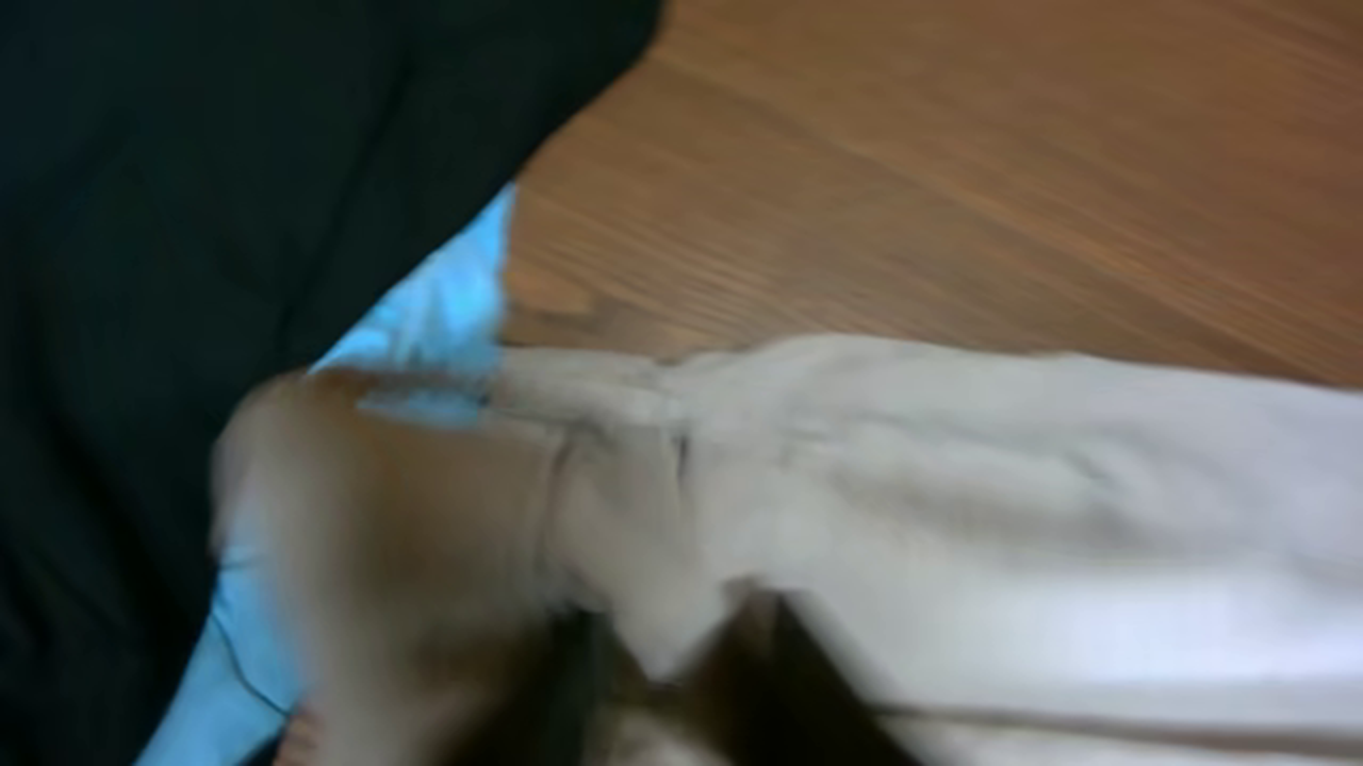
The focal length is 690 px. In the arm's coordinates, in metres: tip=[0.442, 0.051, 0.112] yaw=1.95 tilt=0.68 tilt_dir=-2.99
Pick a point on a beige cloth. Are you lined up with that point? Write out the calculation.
Beige cloth: pixel (1057, 524)
Going straight down, the gripper lands at: (612, 572)
Error right in the image ≈ 0.142 m
Error up in the image ≈ 0.016 m
Image right, in the arm's axes = (cos(yaw), sin(yaw)) = (cos(1.95), sin(1.95)) = (-0.370, 0.929)
Image up, in the arm's axes = (-sin(yaw), cos(yaw)) = (-0.929, -0.370)
Move = error right × image right + error up × image up = 0.142 × (-0.370, 0.929) + 0.016 × (-0.929, -0.370) = (-0.067, 0.126) m
Target = tip + move = (0.442, 0.051) + (-0.067, 0.126) = (0.375, 0.177) m
Length of the move = √((-0.067)² + 0.126²) = 0.143 m
Lined up (within 0.02 m)? 0.143 ≥ 0.02, so no
